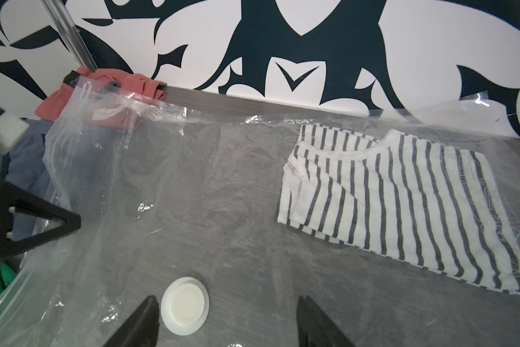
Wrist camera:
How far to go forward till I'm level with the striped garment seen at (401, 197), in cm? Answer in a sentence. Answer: Moving straight along its axis, the tool tip reaches the level of the striped garment seen at (401, 197) after 18.9 cm.
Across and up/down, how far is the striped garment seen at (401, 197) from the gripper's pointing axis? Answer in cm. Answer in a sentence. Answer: The sideways and vertical offset from the gripper's axis to the striped garment seen at (401, 197) is 22.8 cm right and 5.2 cm down.
